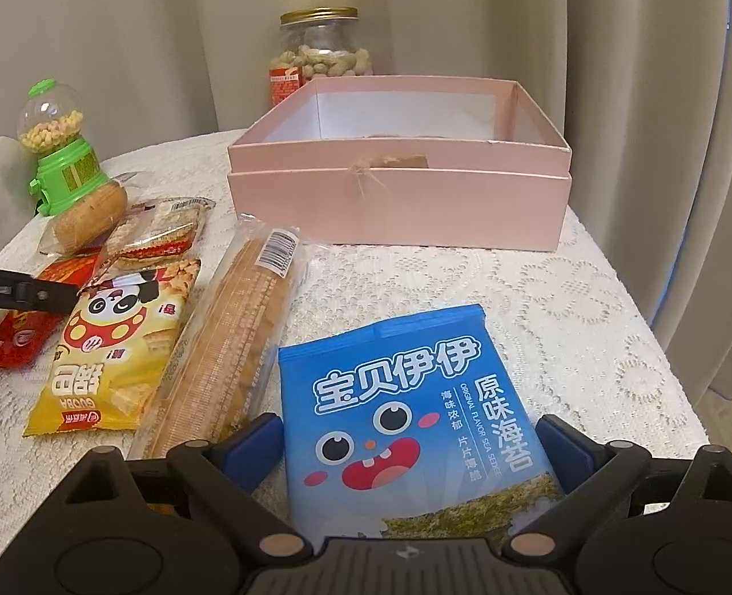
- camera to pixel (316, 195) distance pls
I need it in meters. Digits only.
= 0.239
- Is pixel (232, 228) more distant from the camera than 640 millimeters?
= nope
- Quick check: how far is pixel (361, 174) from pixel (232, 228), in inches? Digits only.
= 4.4
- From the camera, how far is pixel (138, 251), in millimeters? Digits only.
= 253
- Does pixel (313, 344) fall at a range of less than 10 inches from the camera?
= yep
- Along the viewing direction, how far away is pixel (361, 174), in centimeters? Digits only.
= 22.7
